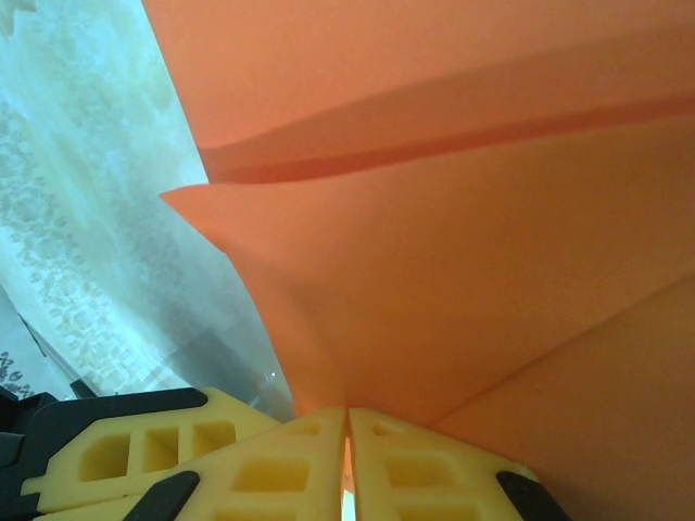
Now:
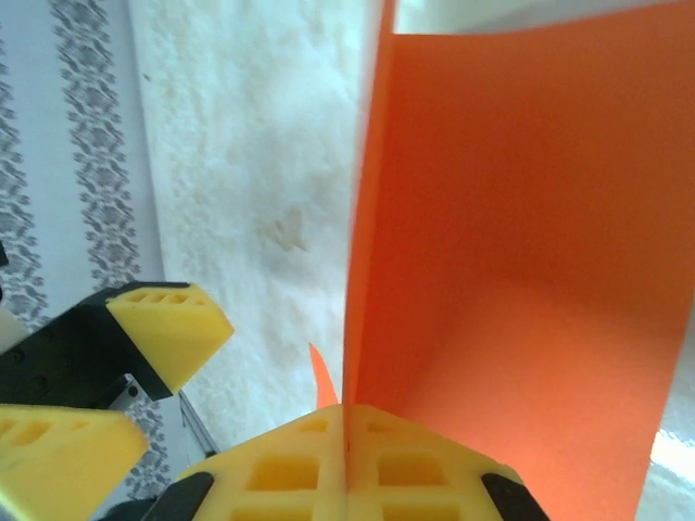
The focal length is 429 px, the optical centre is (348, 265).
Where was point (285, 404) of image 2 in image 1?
[121, 318]
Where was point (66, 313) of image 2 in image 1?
moved
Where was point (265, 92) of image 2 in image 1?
out of view
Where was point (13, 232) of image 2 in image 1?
out of view
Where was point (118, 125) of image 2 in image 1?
out of view
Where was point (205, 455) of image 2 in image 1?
[74, 384]
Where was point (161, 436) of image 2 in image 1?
[15, 374]
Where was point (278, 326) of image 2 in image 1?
[65, 197]
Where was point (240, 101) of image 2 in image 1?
out of view
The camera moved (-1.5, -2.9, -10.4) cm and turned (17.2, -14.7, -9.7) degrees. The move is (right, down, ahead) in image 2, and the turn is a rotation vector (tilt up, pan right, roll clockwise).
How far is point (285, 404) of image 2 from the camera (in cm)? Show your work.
Same point in image 1: (121, 318)
Lens distortion: small
Without the rotation = (121, 318) rotated by (-17.2, 14.7, 9.7) degrees = (221, 415)
Parallax in x = 221 - 285 = -64 px
Pixels from centre = 221 - 348 = -127 px
Depth = (focal length * move right - pixels from centre * move ahead) / parallax = (429 * (-1.5) - (-127) * (-10.4)) / (-64) = (-643.5 - 1320.8) / (-64) = -1964.3 / (-64) = 30.7 cm
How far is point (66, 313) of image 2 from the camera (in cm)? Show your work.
Same point in image 1: it moved, so can't triangulate
Estimated depth ~ 19.6 cm
